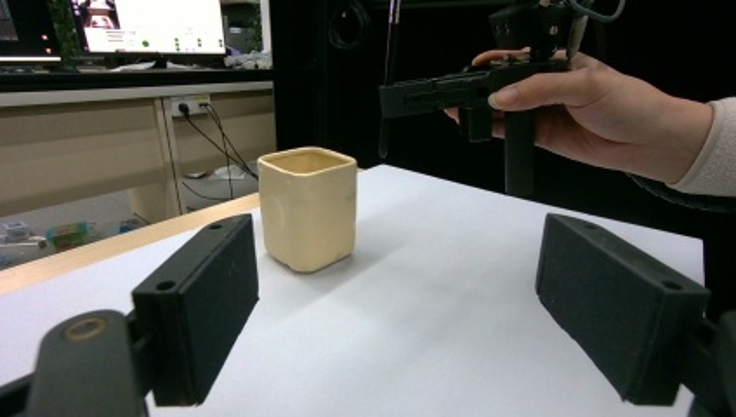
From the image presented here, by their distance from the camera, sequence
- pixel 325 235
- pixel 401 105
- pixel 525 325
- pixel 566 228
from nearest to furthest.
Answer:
pixel 566 228, pixel 401 105, pixel 525 325, pixel 325 235

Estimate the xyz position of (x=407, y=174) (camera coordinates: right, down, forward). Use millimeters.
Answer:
(72, -63, 696)

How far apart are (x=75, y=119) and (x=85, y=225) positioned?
0.65m

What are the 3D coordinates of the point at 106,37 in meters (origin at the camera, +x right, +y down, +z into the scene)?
(-1.120, -0.735, 1.601)

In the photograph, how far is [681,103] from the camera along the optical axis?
10.18 inches

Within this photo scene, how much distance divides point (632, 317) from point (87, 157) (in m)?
1.68

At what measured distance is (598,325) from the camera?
7.9 centimetres

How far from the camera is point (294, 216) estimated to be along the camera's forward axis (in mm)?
353

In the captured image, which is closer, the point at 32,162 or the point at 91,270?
the point at 91,270

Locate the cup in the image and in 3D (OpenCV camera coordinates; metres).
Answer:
(308, 209), at (-0.055, 0.001, 0.349)

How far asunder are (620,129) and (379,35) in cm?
118.2

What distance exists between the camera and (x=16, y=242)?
5.469 feet

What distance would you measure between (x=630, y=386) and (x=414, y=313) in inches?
10.63

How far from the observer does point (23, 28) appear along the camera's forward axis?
144.6 centimetres

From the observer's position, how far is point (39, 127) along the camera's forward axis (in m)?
1.23

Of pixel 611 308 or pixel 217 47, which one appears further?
pixel 217 47

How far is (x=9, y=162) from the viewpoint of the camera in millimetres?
1198

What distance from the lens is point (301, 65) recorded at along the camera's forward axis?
4.744 ft
